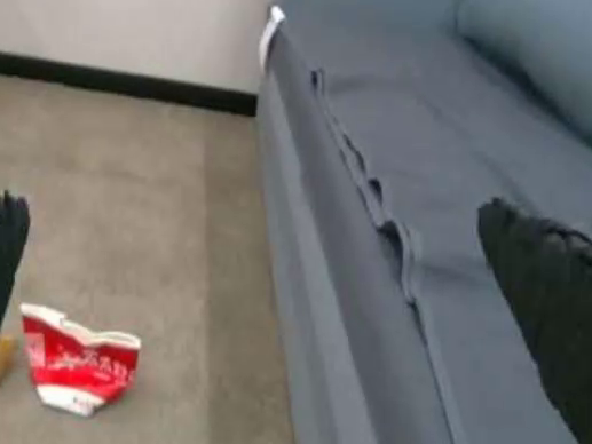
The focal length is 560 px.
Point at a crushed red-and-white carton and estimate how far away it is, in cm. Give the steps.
Pixel: (78, 362)
Edges: (24, 348), (130, 383)
Span in the image = sqrt((130 - 24)^2 + (383 - 348)^2) = 112 px
Real span: about 15.1 cm
Distance from the camera = focal length * real span / span in the image = 560 * 15.1 / 112 = 75.5 cm
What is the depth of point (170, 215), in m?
1.118
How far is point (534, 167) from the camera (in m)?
0.696
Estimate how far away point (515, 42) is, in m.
0.982
